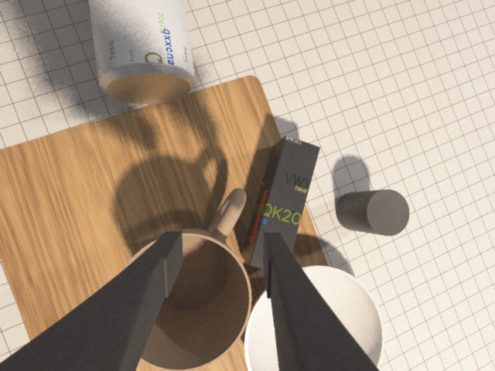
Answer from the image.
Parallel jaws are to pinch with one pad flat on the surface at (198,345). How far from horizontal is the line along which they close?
~1 deg
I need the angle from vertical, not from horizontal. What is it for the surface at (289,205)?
~90 deg
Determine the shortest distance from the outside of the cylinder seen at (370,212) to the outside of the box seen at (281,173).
~4.3 centimetres
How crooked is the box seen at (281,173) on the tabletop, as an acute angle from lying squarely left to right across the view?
~73 deg
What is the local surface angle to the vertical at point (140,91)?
~0 deg
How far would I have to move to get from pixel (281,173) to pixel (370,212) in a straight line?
~7.1 centimetres
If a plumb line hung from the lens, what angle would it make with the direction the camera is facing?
~10 deg
